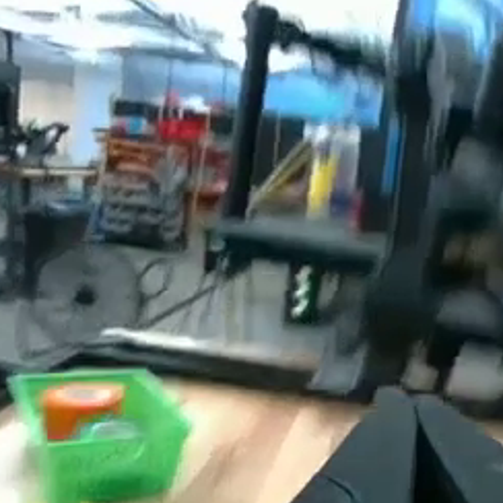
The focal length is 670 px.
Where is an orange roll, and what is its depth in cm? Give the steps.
Location: (81, 403)
Opposite edges: (44, 415), (123, 402)
Size in pixels = √((123 − 44)² + (415 − 402)²) = 80 px
True size ≈ 6.1 cm
Distance from the camera = focal length × true size ÷ size in pixels = 670 × 6.1 ÷ 80 = 51.1 cm
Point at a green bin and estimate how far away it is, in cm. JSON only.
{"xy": [104, 471], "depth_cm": 46.0}
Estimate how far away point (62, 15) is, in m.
3.783
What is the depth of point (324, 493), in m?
0.071
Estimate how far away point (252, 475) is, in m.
0.524
